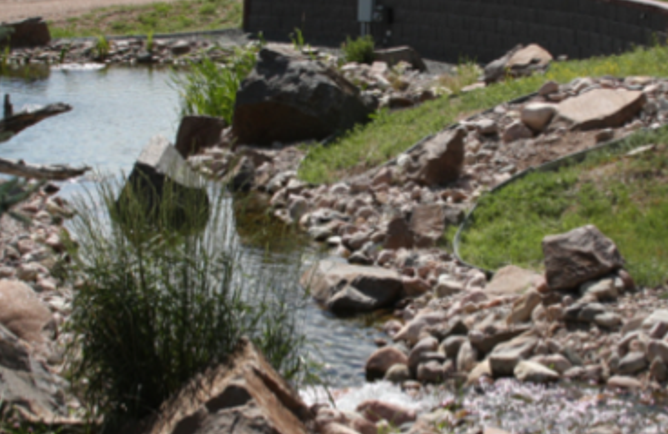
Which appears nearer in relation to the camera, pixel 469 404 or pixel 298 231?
pixel 469 404

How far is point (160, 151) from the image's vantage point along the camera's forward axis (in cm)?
995

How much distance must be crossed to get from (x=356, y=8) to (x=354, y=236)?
41.2 feet

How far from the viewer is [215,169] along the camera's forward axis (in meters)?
13.1

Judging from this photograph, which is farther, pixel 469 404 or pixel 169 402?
pixel 469 404

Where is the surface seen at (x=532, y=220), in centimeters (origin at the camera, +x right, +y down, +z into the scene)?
(167, 3, 926)

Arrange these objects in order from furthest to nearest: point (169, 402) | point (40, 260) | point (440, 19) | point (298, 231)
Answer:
point (440, 19) > point (298, 231) > point (40, 260) > point (169, 402)

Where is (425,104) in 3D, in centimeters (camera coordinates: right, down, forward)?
(115, -141, 1385)

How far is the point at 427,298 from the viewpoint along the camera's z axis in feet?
28.0

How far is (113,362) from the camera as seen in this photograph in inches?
185

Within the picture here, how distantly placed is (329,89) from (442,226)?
4542 mm

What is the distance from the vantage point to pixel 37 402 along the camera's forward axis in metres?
4.92

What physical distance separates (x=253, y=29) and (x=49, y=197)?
12.5 meters

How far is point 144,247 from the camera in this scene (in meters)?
4.69

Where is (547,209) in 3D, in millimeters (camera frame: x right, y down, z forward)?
(1816, -61, 9350)

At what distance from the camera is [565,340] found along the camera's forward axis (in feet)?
23.2

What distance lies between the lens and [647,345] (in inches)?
260

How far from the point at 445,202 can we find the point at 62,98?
9.88 m

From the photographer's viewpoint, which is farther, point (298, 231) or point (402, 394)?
point (298, 231)

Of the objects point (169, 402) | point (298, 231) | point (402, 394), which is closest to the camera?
point (169, 402)

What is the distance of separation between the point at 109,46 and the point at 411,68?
809 centimetres

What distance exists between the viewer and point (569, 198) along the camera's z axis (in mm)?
9419

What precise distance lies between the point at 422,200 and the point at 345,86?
402cm
